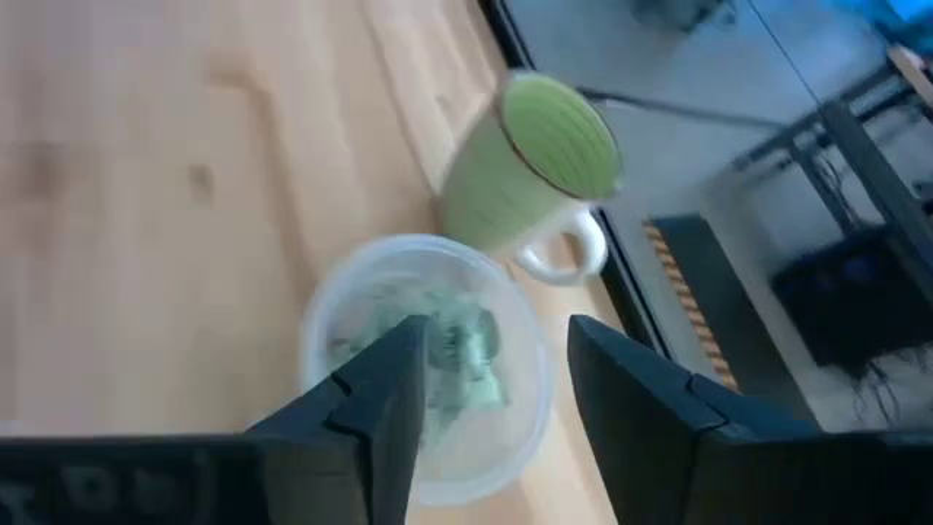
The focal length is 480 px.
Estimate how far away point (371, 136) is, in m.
0.332
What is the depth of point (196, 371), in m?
0.218
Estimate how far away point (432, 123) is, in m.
0.370
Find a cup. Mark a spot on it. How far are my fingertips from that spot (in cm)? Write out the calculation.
Where the fingertips would meet: pixel (510, 340), depth ≈ 10.9 cm
Cup: pixel (506, 155), depth ≈ 24.2 cm
Forward = object depth − fingertip depth = 24.2 − 10.9 = 13.3 cm
Right of the fingertips ≈ 1.1 cm
Down from the fingertips ≈ -7.2 cm
Straight-line distance = √(forward² + right² + down²) = √(13.3² + 1.1² + (-7.2)²) = 15.2 cm
